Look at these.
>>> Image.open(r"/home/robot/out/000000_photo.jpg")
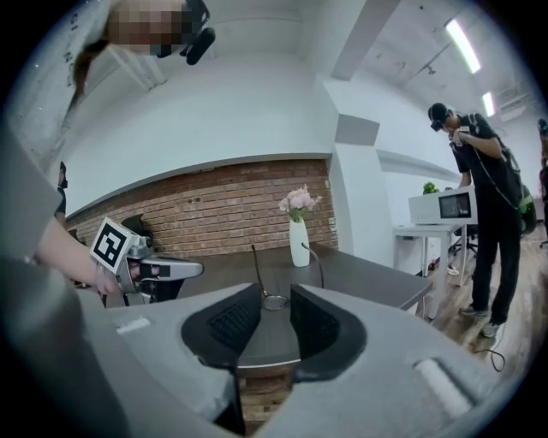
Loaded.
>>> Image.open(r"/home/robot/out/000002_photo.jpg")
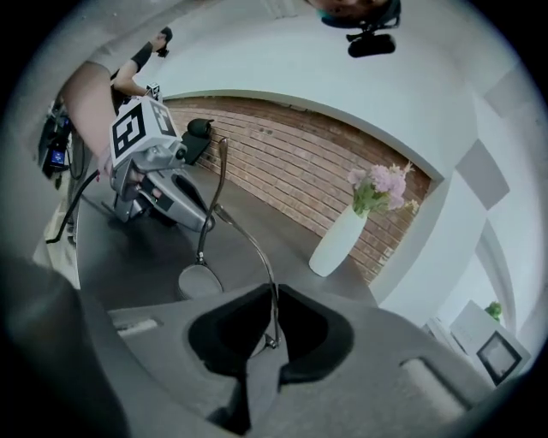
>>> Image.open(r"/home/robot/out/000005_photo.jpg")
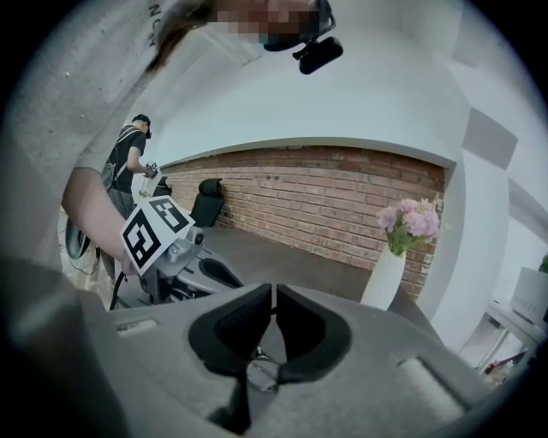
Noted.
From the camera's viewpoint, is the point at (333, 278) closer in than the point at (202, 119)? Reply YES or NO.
YES
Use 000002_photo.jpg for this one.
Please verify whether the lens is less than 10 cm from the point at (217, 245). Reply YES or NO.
NO
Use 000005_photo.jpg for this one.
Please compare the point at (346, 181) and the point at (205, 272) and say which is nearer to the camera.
The point at (205, 272)
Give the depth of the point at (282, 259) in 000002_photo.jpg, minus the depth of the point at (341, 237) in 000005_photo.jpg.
-39.7 cm
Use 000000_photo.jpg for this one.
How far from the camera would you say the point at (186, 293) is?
33.7 cm
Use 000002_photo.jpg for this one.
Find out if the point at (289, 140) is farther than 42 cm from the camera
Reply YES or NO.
YES
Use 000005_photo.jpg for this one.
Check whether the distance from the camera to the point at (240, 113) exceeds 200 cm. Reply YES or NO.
NO
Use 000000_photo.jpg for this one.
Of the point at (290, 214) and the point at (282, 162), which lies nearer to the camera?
The point at (290, 214)
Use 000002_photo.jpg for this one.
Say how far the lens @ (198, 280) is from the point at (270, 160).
83.5 cm
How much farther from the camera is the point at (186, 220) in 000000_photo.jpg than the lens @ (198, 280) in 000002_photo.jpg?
77.1 cm
